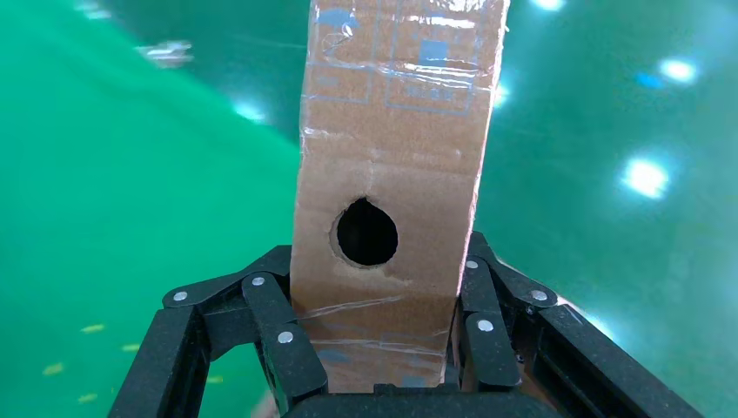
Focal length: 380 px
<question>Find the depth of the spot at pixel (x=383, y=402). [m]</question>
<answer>0.07</answer>
